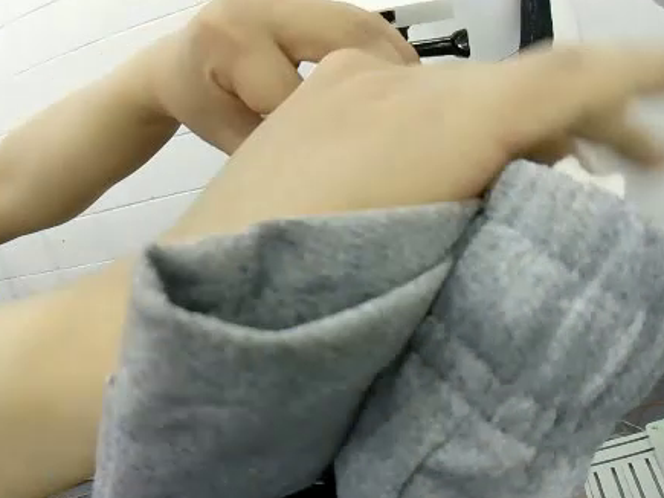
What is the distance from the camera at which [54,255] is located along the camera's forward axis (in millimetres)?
1890

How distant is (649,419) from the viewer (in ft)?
5.122

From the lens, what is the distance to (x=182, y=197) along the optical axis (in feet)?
5.758

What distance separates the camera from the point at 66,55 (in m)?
1.635

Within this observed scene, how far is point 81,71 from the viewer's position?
1.649 metres

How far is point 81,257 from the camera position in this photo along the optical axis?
6.160 ft

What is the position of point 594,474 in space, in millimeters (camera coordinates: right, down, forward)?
(404, 343, 730)

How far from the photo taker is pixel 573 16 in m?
1.417

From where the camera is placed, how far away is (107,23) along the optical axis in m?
1.592

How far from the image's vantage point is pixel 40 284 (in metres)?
1.946
